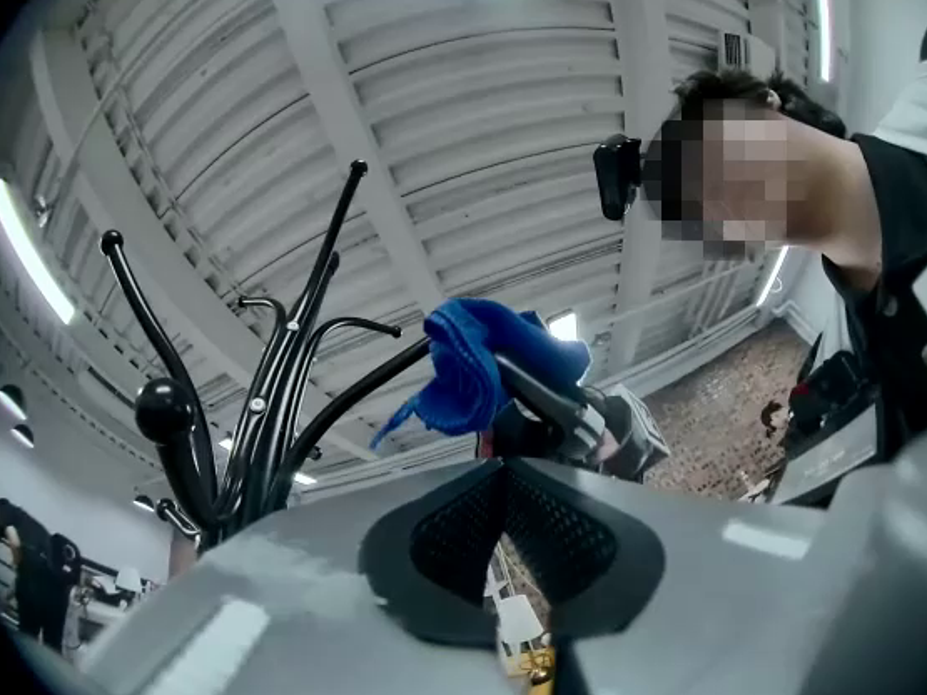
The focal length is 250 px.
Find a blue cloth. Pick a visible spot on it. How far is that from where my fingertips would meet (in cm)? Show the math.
Where the fingertips would meet: at (514, 450), depth ≈ 11.0 cm
Blue cloth: at (466, 331), depth ≈ 16.4 cm
Forward = object depth − fingertip depth = 16.4 − 11.0 = 5.4 cm
Right of the fingertips ≈ -2.8 cm
Down from the fingertips ≈ -5.5 cm
Total distance = √(forward² + right² + down²) = √(5.4² + (-2.8)² + (-5.5)²) = 8.2 cm
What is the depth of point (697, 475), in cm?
224.3
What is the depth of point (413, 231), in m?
1.435
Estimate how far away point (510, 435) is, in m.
0.192
